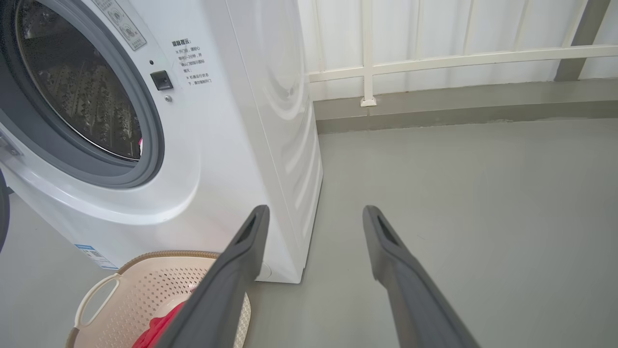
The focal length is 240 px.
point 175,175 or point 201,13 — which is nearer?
point 201,13

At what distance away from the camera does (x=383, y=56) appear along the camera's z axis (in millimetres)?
1103

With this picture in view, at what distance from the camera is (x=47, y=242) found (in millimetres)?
879

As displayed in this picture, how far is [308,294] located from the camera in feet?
1.814

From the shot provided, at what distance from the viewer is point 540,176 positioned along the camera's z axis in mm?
704

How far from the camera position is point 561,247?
0.524m

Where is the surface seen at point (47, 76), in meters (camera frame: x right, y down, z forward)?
(-0.542, -0.244, 0.464)

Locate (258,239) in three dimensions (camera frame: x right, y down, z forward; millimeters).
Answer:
(-19, 17, 90)

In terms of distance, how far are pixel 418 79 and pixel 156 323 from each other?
4.750 feet

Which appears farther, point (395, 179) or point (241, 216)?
point (395, 179)

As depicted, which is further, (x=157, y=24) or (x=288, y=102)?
(x=288, y=102)

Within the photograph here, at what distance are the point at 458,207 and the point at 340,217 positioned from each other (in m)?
0.341

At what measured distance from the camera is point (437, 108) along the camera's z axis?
102.9 centimetres

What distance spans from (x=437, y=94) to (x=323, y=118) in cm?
58.0

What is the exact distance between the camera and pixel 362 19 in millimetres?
984

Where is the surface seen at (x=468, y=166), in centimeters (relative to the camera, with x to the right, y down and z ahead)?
(54.9, -9.1, 79.8)

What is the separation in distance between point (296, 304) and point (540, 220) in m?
0.657

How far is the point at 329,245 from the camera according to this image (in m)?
0.649

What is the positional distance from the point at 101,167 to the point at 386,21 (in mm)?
1170

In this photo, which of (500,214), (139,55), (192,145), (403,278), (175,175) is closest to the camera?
(403,278)

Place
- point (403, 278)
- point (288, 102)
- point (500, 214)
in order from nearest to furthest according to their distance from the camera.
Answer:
point (403, 278) → point (288, 102) → point (500, 214)

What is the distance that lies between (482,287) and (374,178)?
1.487 ft

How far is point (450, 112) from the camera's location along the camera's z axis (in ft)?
3.305
